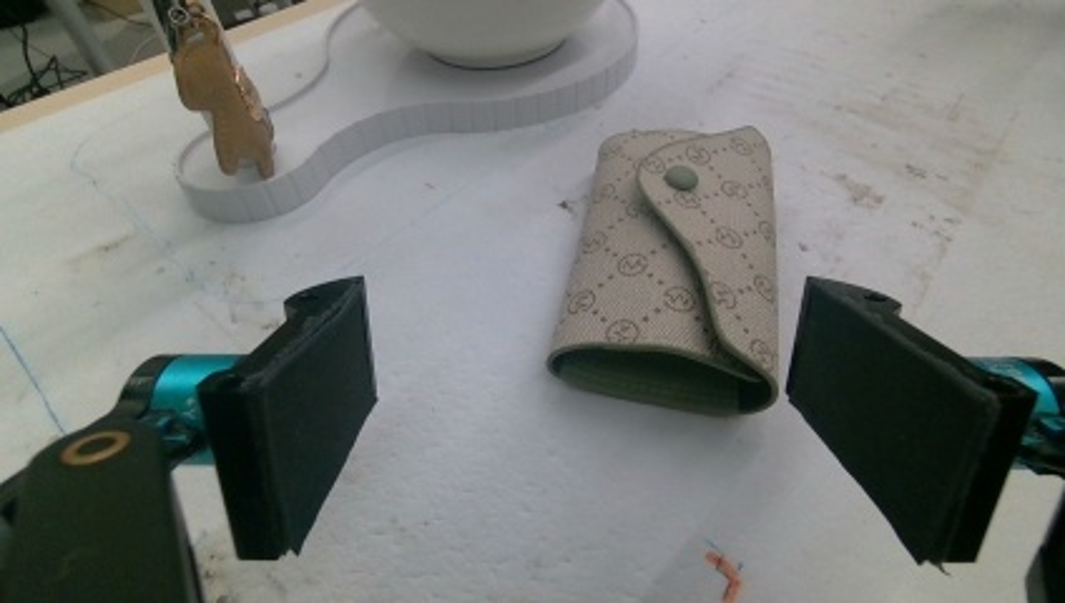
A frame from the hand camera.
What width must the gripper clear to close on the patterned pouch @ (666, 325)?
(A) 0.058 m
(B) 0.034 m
A

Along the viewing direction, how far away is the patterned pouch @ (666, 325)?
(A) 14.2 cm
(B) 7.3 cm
A

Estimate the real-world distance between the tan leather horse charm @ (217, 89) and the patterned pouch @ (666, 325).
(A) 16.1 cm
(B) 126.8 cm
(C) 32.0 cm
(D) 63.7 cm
A

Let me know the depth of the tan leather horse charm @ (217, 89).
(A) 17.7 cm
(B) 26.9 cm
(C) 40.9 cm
A

